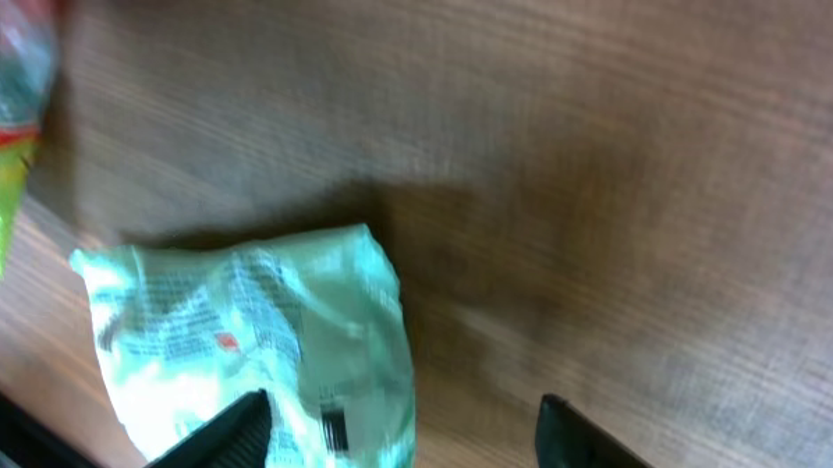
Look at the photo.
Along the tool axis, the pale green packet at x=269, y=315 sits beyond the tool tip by 11 millimetres.
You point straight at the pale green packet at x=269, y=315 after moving 29 millimetres to the left and 18 millimetres up.
